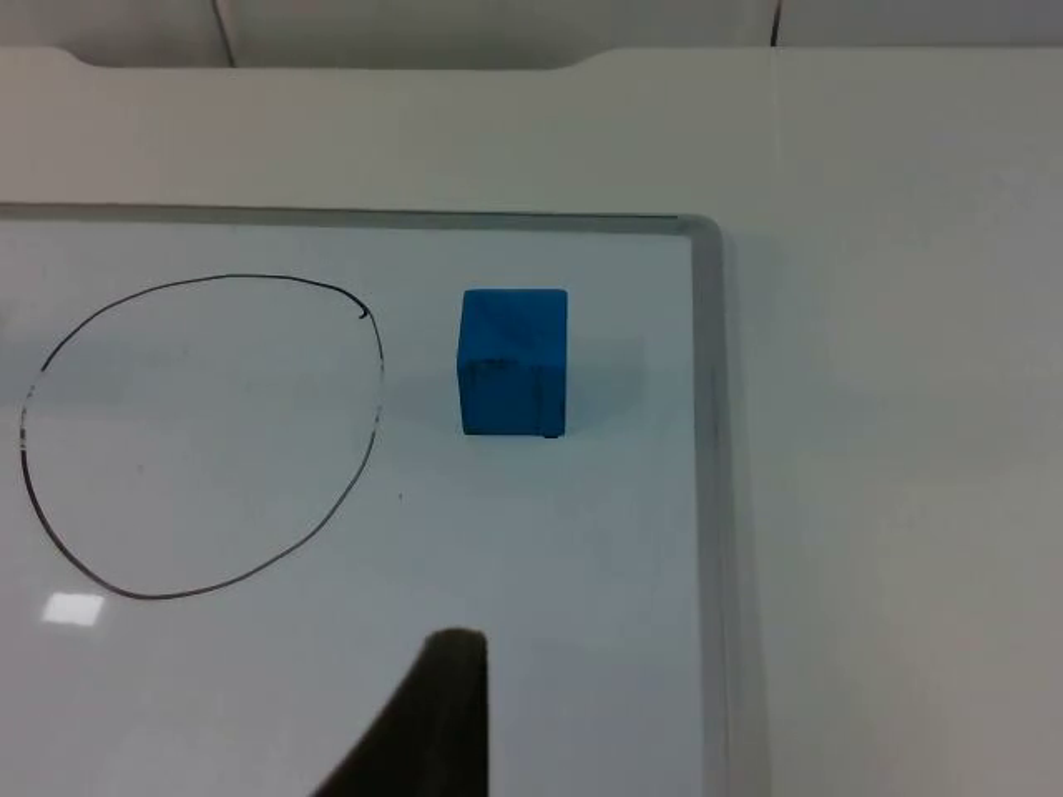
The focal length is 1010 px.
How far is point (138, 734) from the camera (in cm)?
39.5
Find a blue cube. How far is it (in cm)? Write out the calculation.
Location: (512, 364)
Edges: (512, 289), (512, 435)
Apparent span = 435 − 289 = 146 px
Physical span ≈ 6.9 cm
Distance from the camera = focal length × physical span ÷ apparent span = 1010 × 6.9 ÷ 146 = 47.7 cm
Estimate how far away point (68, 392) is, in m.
0.517
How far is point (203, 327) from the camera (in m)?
0.544
